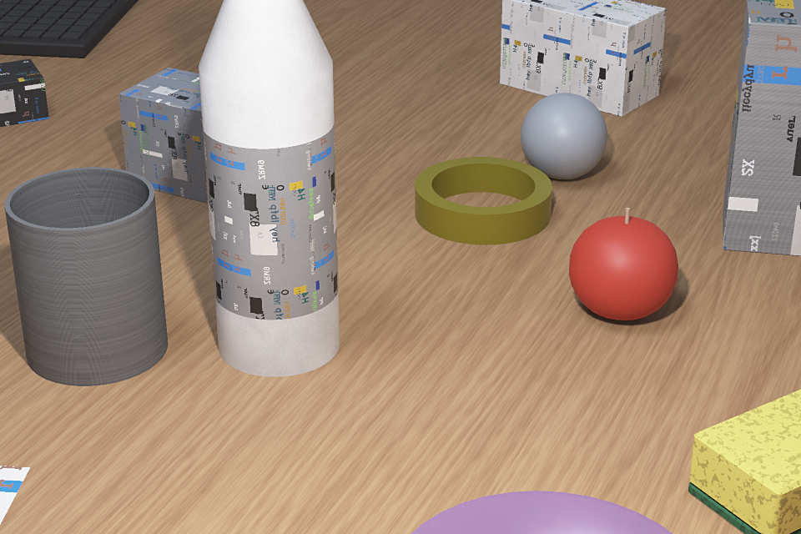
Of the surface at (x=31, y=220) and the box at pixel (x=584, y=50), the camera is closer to the surface at (x=31, y=220).
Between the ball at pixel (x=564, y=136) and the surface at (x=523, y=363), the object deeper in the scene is the ball at pixel (x=564, y=136).
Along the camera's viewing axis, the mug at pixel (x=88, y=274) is 84.0cm out.
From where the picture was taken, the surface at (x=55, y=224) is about 90.7cm away.
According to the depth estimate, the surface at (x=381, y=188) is 112.1cm from the camera.
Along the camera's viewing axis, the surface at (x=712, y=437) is 75.9cm out.
